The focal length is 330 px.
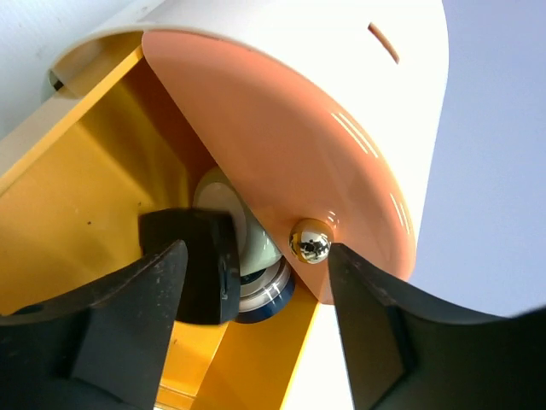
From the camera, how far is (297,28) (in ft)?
0.407

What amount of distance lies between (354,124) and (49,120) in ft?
0.361

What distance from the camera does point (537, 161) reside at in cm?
41.5

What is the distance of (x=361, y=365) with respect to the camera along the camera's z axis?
0.319ft

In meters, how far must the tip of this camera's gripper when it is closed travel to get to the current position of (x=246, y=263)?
0.061

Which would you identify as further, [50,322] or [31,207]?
[31,207]

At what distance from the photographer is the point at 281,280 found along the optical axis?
0.233m

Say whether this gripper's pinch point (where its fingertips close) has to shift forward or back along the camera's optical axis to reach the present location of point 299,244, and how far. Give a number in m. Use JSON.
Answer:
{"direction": "forward", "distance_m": 0.019}

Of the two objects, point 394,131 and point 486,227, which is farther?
point 486,227

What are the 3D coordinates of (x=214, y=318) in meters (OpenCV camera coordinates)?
(-0.030, 0.058, 0.180)

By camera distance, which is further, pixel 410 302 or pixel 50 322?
pixel 410 302

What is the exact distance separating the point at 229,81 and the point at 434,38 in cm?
15.1

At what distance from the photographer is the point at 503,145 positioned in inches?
16.56

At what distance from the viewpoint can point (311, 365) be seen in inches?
24.58

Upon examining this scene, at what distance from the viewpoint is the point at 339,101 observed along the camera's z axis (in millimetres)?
120

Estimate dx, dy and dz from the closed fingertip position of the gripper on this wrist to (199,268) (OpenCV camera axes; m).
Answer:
(-0.033, 0.015, 0.031)

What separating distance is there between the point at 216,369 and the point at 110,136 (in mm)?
190

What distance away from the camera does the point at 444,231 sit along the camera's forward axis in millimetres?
570

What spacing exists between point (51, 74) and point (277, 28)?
126 millimetres

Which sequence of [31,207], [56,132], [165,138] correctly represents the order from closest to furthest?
[56,132] → [31,207] → [165,138]

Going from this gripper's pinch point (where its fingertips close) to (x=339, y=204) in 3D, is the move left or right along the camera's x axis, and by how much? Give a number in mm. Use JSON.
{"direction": "right", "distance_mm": 37}

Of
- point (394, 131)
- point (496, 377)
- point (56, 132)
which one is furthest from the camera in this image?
point (394, 131)

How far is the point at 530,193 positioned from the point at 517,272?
18.2 centimetres

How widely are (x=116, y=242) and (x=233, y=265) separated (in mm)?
73

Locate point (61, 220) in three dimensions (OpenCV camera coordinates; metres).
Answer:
(-0.109, 0.005, 0.173)

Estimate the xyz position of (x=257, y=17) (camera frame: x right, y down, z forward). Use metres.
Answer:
(-0.005, -0.071, 0.122)

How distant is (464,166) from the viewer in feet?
1.535
